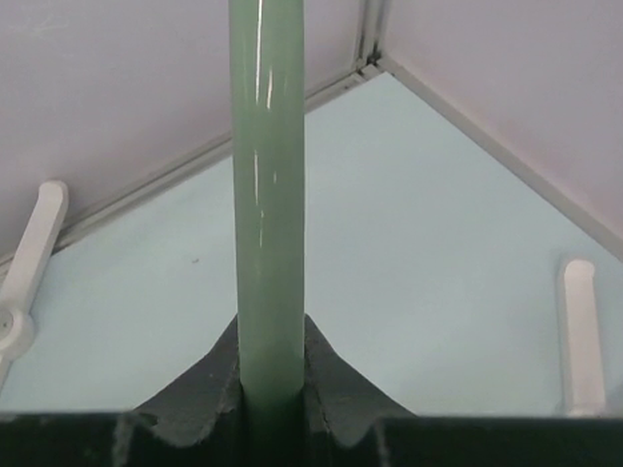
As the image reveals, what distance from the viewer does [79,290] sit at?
21.68 inches

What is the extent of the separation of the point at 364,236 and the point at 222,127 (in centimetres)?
26.4

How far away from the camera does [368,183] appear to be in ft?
2.114

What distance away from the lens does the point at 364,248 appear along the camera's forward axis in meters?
0.591

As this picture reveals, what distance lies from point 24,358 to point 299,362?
20.52 inches

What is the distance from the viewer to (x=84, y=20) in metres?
0.500

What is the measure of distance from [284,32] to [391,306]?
49.5 cm

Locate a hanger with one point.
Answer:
[267,203]

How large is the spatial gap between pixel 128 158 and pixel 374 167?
0.308 meters

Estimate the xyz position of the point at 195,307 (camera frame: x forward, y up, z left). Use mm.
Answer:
(544, -78, 123)

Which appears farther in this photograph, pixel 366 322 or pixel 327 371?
pixel 366 322

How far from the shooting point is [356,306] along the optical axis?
1.810 ft

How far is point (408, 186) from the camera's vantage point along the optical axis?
0.643m

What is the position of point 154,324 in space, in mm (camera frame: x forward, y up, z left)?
(531, -95, 164)

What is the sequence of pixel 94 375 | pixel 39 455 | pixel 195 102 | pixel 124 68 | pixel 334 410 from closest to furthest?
pixel 39 455 < pixel 334 410 < pixel 94 375 < pixel 124 68 < pixel 195 102

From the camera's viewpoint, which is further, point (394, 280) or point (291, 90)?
point (394, 280)

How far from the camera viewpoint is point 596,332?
525 mm

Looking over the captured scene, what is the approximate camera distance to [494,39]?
625mm
